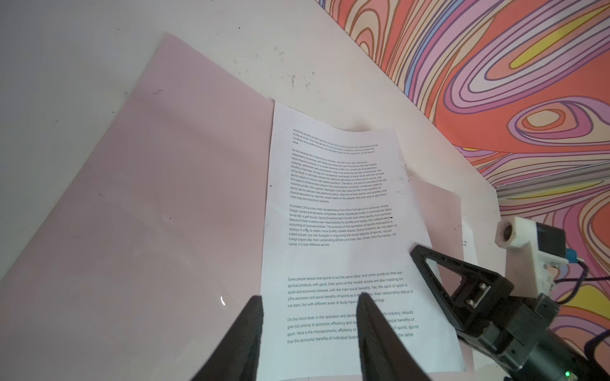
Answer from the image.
### Which one is more in the foreground, the pink folder seen at <165, 197> or the spot at pixel <172, 44>?
the pink folder seen at <165, 197>

### Give me the direct distance from the spot at pixel <405, 156> to the pink folder seen at <165, 197>.
about 17.2 inches

### Between the spot at pixel <230, 290> and the spot at pixel <405, 156>, which is nearer the lens?
the spot at pixel <230, 290>

### Identify whichever of the spot at pixel <254, 30> and the spot at pixel <270, 187> lies farther from the camera.
the spot at pixel <254, 30>

